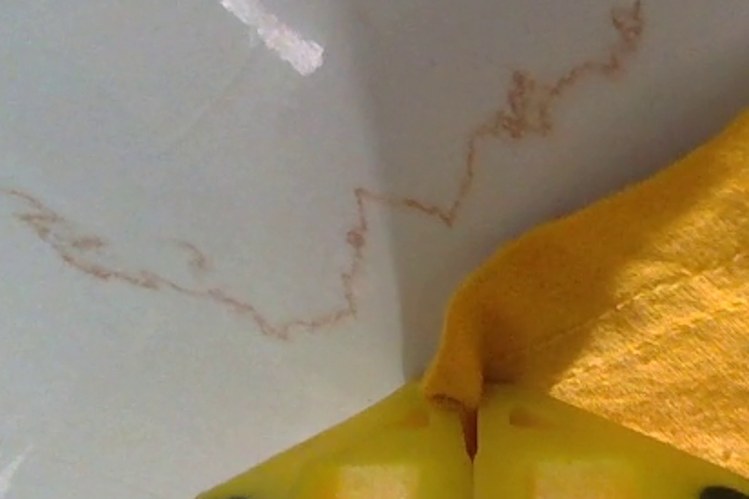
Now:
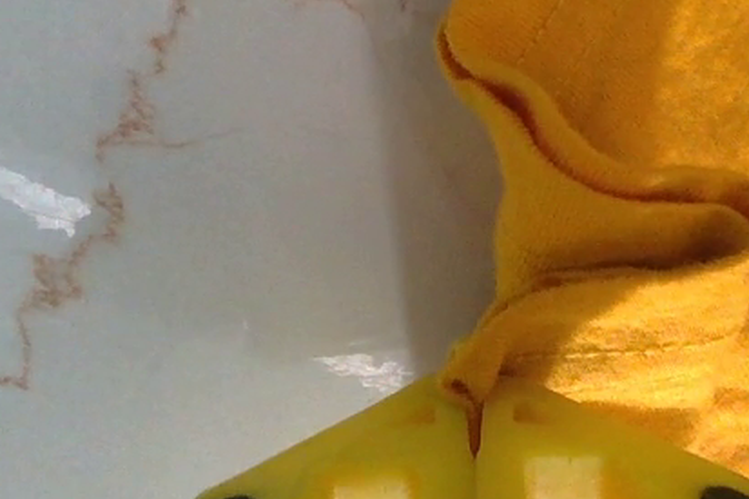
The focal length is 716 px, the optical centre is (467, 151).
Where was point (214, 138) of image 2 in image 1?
out of view
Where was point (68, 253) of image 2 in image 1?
[555, 78]
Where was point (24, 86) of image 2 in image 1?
out of view
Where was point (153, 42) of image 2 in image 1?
out of view
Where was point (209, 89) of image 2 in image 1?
out of view
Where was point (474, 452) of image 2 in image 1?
on the gripper
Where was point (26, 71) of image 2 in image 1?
out of view
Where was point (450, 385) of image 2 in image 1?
on the gripper
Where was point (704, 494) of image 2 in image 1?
on the gripper
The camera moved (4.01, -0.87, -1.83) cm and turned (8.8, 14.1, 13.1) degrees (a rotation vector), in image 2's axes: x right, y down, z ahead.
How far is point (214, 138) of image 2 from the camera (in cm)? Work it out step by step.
Match in image 1: out of view, so can't triangulate
Depth by eye ≈ 8.6 cm
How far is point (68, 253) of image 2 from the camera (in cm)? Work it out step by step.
Match in image 1: (555, 78)
Lens distortion: small
With the camera's turn undone = (555, 78) rotated by (-8.8, -14.1, -13.1) degrees = (373, 190)
Shift in x = 373 - 68 = 305 px
Pixels from centre = 373 - 467 = -94 px
Depth = (focal length · move right - pixels from centre · move ahead) / shift = (716 · 4.01 - (-94) · (-1.83)) / 305 = (2871.16 - 172.02) / 305 = 2699.14 / 305 = 8.8 cm
